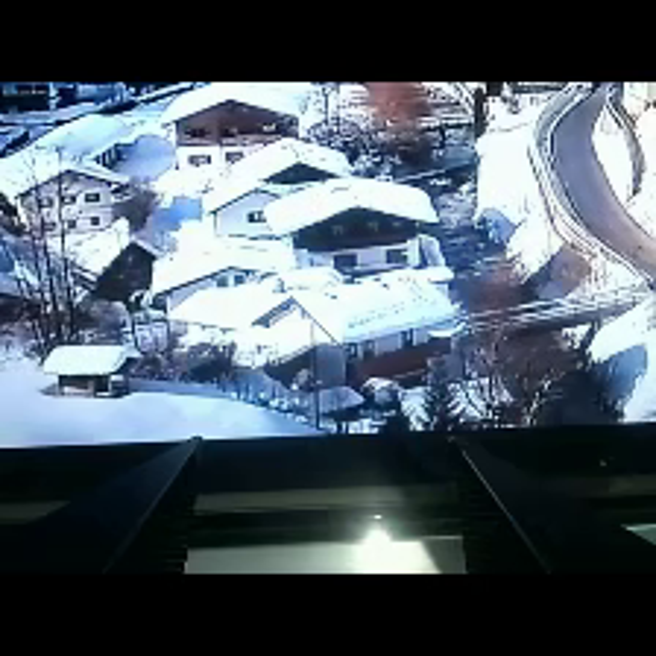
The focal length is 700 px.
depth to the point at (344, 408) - 15.3 inches
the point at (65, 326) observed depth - 15.1 inches
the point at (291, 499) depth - 16.1 inches
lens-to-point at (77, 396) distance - 15.6 inches
